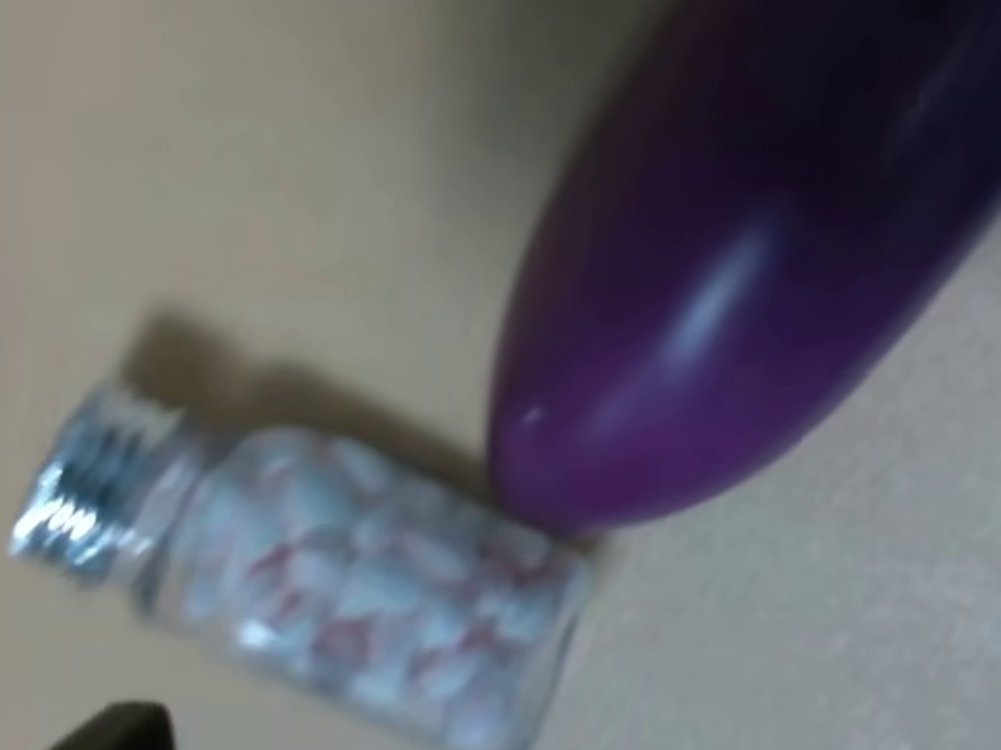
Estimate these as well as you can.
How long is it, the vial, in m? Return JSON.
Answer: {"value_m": 0.088}
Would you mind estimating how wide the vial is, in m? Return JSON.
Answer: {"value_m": 0.040}
